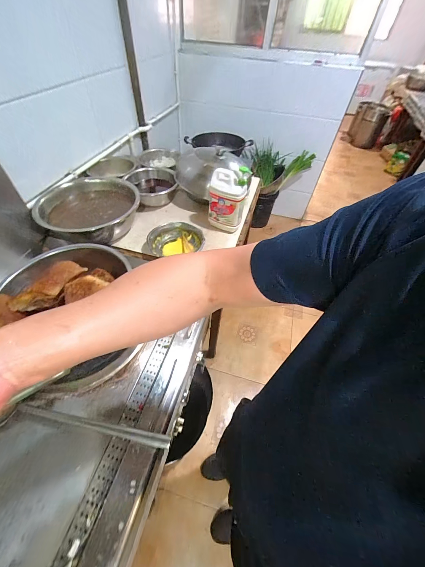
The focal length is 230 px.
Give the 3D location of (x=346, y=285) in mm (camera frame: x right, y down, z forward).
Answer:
(118, 2, 205)

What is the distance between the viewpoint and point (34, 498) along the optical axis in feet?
1.621

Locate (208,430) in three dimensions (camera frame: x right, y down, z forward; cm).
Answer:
(-2.4, 79.0, 124.4)

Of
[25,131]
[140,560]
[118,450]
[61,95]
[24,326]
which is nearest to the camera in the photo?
[24,326]

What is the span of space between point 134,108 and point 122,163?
612mm

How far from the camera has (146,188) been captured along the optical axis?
1276 mm

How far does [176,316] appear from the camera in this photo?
27.9cm

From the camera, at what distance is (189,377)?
78.5 cm

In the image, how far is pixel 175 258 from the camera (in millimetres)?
290

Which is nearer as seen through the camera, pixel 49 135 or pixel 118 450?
pixel 118 450

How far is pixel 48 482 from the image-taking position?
51.3 centimetres

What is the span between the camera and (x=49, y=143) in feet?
4.875

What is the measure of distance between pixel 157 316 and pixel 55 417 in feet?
1.689

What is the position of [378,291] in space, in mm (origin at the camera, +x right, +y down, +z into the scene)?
(133, 6, 186)

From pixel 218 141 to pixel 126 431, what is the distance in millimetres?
2332

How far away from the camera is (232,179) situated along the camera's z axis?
950 mm

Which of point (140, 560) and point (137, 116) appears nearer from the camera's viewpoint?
point (140, 560)

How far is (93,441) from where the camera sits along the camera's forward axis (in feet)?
1.848

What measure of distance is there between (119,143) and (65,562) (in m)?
1.754

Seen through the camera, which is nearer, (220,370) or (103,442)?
(103,442)

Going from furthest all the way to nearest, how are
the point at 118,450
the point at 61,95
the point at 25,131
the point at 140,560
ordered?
the point at 25,131
the point at 61,95
the point at 140,560
the point at 118,450

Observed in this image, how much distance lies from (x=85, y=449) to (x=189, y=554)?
0.839 metres

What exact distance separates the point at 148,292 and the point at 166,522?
125.3cm
